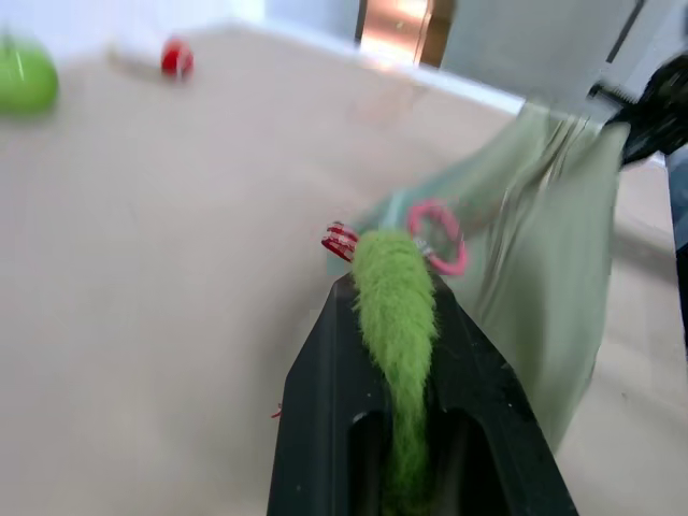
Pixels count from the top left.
What's the camera depth reading for the surface at x=368, y=382? Answer in a sentence.
Answer:
In this image, the depth of the surface at x=368, y=382 is roughly 5.9 cm.
does the camera sit more than 4.7 cm from the surface at x=429, y=299
True or false?
Answer:
true
depth from camera for the surface at x=404, y=262
Answer in a sentence.
Answer:
Measured from the camera, the surface at x=404, y=262 is 7.7 cm away.
Hey, which is nearer the camera, the surface at x=524, y=399 or the surface at x=661, y=344? Answer in a sentence.
Answer:
The nearer to the camera, of the surface at x=524, y=399 and the surface at x=661, y=344, is the surface at x=524, y=399.
Let me know the depth of the surface at x=431, y=302. Answer in a sentence.
Answer:
From where the picture was taken, the surface at x=431, y=302 is about 7.0 cm away.
Could you work out the distance between the surface at x=419, y=355 and the surface at x=431, y=302? Answer in a sentence.
Answer:
Between the surface at x=419, y=355 and the surface at x=431, y=302, the distance is 1.1 cm.
What depth would a depth sensor at the camera report for the surface at x=419, y=355? Answer in a sentence.
Answer:
From the viewpoint of this photo, the surface at x=419, y=355 is 6.2 cm away.
